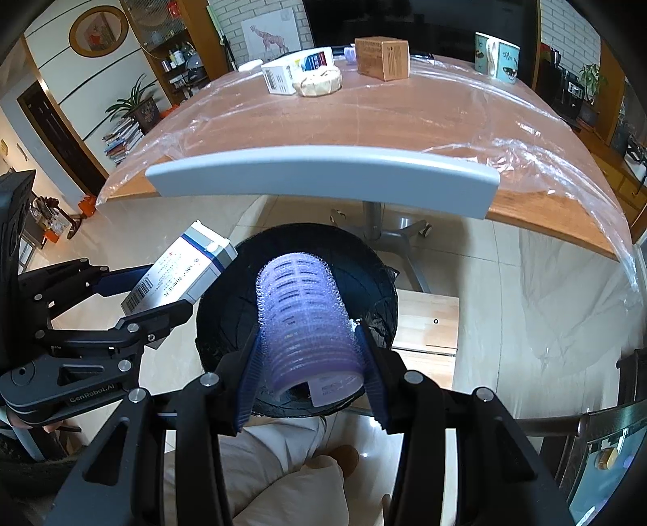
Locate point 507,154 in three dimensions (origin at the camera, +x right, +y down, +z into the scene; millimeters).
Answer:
(159, -96, 138)

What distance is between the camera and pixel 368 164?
0.440 feet

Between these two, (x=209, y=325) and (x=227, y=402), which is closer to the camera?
(x=227, y=402)

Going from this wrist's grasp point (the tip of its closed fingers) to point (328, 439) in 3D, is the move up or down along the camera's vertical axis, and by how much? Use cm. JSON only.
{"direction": "down", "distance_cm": 55.2}

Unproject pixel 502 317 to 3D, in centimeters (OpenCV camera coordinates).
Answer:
(77.7, 18.1, 78.2)

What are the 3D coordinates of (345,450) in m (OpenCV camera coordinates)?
(0.112, 0.593, 0.675)

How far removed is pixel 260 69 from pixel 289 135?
35.9cm

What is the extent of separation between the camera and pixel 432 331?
17.21 inches

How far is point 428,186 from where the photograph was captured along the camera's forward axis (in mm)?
132

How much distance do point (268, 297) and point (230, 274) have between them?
0.232 m

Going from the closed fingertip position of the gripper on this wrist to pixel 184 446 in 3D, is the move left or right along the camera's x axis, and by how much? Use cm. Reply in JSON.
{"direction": "left", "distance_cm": 3.4}

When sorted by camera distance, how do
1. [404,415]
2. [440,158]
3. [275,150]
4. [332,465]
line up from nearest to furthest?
[404,415] < [440,158] < [275,150] < [332,465]

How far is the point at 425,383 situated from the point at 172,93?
7.891 ft

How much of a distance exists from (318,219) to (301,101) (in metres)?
0.951

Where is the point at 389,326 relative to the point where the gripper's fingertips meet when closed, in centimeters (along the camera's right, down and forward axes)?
(7.8, 1.8, 11.2)

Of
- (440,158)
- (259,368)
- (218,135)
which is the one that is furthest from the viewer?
(218,135)

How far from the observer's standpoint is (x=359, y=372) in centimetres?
8.9

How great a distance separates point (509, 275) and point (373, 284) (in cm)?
98.3

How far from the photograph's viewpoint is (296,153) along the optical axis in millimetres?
145

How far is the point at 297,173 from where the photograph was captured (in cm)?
15.7

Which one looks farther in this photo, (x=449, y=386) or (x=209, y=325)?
(x=449, y=386)

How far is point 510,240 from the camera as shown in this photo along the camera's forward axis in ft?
3.028

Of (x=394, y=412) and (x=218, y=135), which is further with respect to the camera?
(x=218, y=135)

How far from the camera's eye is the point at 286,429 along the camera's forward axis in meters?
0.524

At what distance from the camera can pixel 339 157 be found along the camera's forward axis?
0.137 metres

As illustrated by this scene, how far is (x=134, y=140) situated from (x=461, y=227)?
1.978 meters

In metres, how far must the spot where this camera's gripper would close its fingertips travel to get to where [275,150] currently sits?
0.123
